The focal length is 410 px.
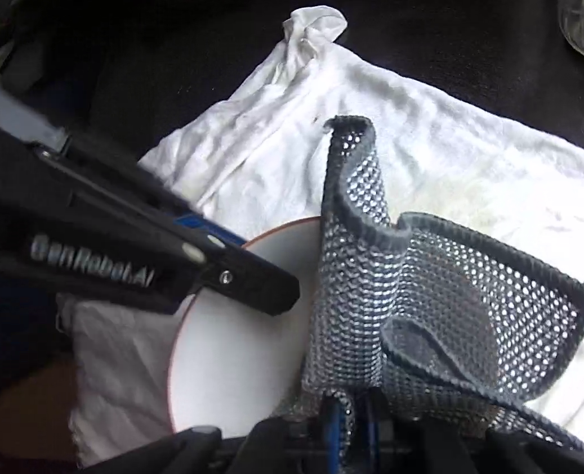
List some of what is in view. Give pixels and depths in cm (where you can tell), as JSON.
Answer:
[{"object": "mesh cloth", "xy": [409, 306]}, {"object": "bowl", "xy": [235, 351]}, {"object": "dark countertop", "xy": [494, 48], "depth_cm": 28.7}]

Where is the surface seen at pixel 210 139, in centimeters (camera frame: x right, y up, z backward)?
(-5.9, 7.0, -29.3)

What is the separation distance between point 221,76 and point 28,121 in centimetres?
27.0

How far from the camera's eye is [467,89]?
26.7cm

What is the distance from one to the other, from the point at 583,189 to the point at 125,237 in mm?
229

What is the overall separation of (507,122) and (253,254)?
0.187 metres

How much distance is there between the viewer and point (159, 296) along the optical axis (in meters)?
0.107

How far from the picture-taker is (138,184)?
15.2 cm

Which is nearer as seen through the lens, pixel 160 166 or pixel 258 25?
pixel 160 166

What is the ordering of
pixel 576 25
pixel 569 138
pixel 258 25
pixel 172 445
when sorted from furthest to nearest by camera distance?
1. pixel 258 25
2. pixel 576 25
3. pixel 569 138
4. pixel 172 445

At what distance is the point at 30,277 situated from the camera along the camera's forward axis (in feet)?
0.262

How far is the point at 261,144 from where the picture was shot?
0.913 feet

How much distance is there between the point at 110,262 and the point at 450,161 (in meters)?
0.201

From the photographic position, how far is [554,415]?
144 mm

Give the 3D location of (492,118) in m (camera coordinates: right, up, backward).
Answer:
(0.123, 0.080, -0.239)

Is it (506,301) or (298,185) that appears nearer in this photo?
(506,301)

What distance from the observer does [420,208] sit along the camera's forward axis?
0.224m

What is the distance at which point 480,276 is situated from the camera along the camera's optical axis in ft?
0.331
